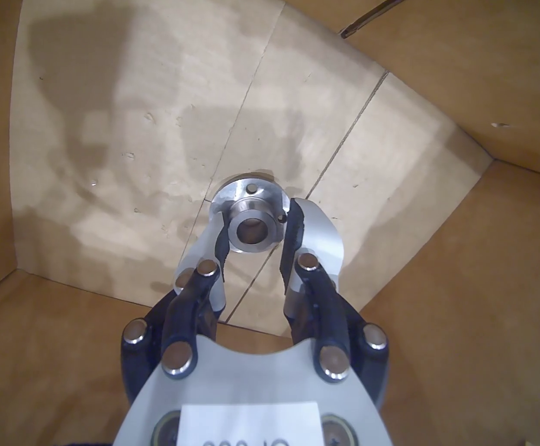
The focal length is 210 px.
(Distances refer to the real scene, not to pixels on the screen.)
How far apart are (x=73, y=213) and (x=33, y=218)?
0.095ft

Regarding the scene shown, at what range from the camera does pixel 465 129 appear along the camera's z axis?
124 mm

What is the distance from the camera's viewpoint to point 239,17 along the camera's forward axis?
8.8cm

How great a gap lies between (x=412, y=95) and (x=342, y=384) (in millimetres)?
144

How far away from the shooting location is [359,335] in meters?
0.069

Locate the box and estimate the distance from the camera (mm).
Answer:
(121, 147), 109 mm

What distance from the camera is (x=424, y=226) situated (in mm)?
161

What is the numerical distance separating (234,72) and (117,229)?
0.121 metres

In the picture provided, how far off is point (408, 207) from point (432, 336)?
0.304 ft

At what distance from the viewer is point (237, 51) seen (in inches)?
3.73

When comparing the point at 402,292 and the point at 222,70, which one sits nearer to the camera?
the point at 222,70

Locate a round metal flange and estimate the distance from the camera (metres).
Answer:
(251, 212), 0.119 metres

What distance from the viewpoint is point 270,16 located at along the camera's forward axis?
8.9 centimetres

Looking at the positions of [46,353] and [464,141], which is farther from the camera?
[464,141]

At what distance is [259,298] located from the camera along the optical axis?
0.181 meters

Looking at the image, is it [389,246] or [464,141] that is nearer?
[464,141]

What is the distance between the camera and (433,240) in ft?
0.542

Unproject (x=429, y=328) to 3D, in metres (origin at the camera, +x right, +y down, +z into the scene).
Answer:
(0.114, 0.076, 0.147)

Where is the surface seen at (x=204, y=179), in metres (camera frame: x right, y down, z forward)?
(-0.040, -0.027, 0.125)
